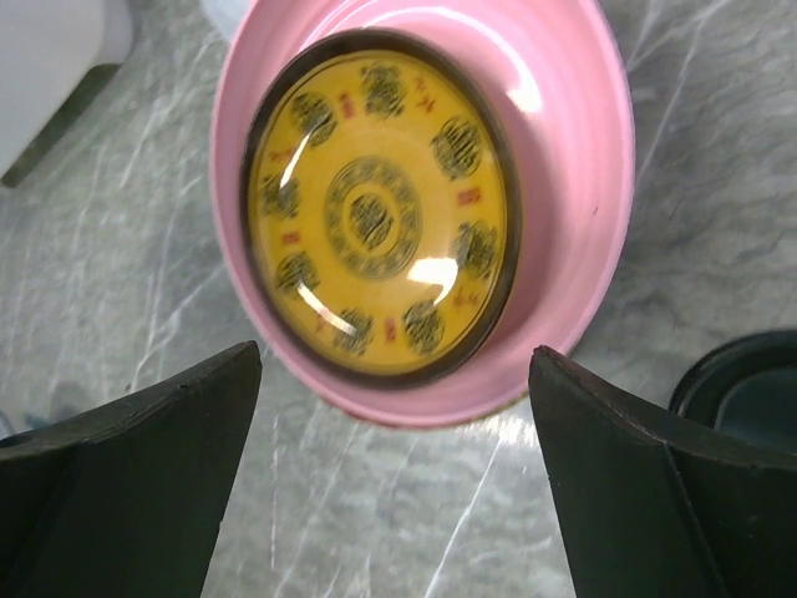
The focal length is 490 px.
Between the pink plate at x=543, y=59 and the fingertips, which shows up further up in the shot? the pink plate at x=543, y=59
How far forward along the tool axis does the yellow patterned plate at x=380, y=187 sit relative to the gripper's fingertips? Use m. 0.093 meters
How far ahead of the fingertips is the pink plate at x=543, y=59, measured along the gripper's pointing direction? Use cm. 8.5 centimeters
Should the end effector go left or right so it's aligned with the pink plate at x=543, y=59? right
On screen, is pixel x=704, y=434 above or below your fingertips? below
